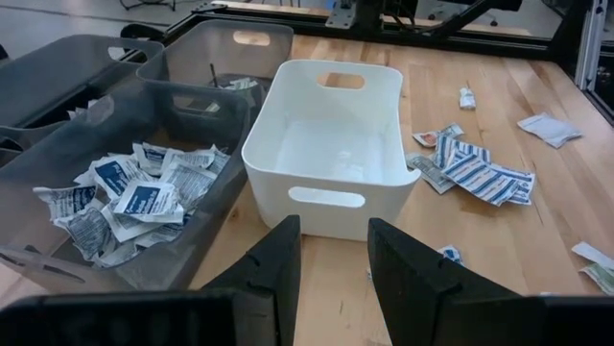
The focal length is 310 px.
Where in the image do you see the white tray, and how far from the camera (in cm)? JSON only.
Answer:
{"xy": [330, 144], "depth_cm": 37.6}

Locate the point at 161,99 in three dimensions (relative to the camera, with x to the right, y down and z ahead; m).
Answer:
(-0.156, -0.081, 0.327)

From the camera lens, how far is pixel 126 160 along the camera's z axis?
282 millimetres

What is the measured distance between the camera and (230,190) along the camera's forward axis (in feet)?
0.989

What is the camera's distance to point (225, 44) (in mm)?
476

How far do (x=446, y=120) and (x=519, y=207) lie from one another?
0.158 meters

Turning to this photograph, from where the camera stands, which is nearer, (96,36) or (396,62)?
(96,36)

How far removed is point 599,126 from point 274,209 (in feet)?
1.536

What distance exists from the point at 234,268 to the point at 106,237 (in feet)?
0.773

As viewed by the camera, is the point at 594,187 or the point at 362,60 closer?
the point at 594,187

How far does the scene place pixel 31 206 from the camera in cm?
23.7

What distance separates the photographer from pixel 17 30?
2.897 metres

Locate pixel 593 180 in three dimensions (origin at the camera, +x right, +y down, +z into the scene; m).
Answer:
(0.319, 0.005, 0.346)

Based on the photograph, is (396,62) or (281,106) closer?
(281,106)

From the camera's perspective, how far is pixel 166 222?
241mm

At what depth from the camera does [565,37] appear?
1.816 feet

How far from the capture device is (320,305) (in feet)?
0.784

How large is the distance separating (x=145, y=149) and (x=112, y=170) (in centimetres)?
5.6
